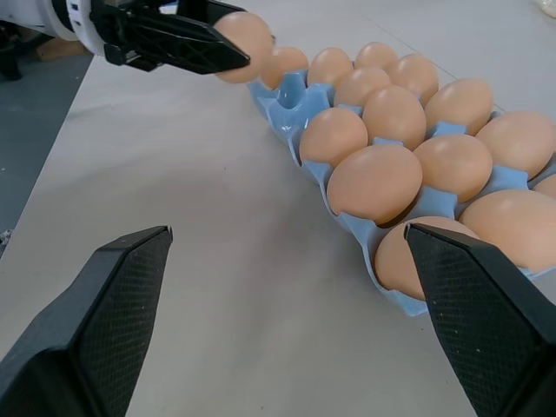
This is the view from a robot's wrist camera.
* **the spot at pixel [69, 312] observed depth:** 60 mm
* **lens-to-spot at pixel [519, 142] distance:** 195 mm
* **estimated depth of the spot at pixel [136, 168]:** 278 mm
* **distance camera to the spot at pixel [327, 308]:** 174 mm
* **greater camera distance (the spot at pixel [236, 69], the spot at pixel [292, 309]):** The spot at pixel [236, 69]
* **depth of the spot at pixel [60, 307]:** 62 mm
